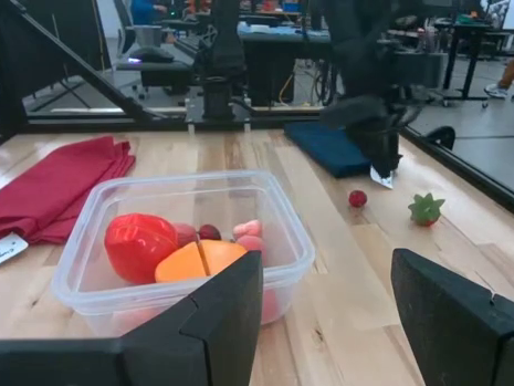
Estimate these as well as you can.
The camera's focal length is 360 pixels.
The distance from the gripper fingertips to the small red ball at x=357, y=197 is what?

35.3 cm

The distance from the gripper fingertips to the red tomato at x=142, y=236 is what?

22.6 cm

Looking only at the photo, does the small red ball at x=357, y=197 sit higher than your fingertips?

yes

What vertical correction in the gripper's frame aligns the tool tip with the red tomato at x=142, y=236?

7.3 cm down

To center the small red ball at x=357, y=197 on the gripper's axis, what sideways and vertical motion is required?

6.9 cm right, 10.0 cm down

